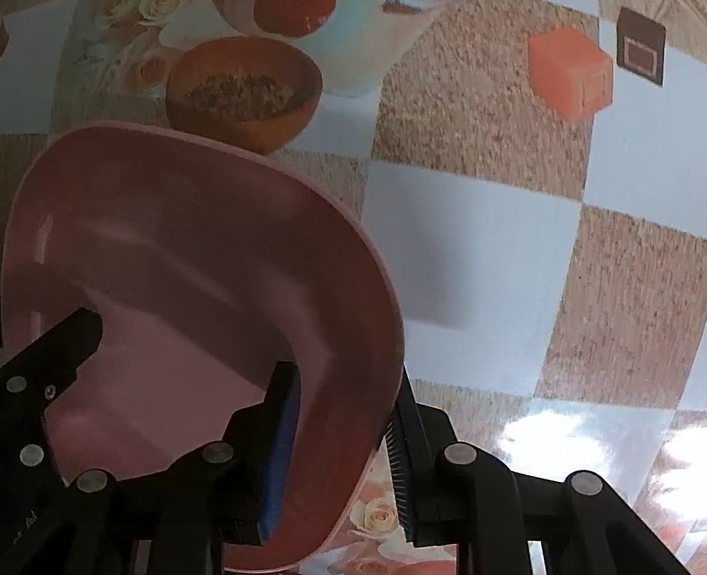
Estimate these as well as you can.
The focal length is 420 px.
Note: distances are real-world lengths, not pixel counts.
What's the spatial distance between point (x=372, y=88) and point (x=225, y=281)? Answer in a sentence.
My estimate is 70 millimeters.

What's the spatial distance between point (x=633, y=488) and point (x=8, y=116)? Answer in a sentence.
My estimate is 306 millimeters.

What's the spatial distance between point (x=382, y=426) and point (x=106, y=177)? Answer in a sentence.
My estimate is 103 millimeters.

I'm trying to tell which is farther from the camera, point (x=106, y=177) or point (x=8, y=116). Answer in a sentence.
Point (x=8, y=116) is the more distant one.

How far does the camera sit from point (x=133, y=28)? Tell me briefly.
Approximately 112 millimeters.

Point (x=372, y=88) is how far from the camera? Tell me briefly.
Maybe 110 millimeters.

